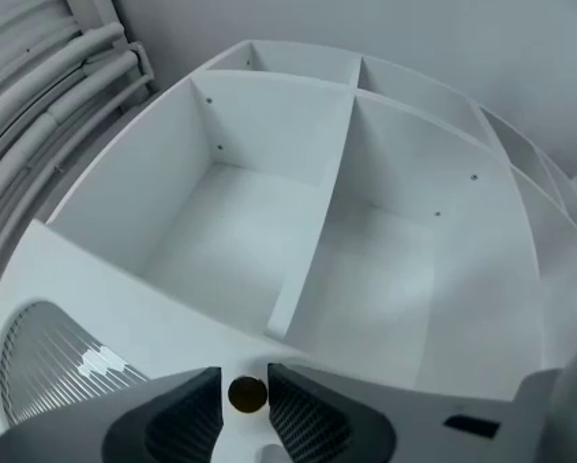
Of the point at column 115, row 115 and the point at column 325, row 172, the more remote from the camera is the point at column 115, row 115.
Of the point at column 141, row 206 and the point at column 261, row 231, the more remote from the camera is the point at column 261, row 231.
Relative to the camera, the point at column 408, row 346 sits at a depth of thirty-six centimetres.
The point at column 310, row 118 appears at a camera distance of thirty-eight centimetres.
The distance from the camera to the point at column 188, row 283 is thirty-seven centimetres.
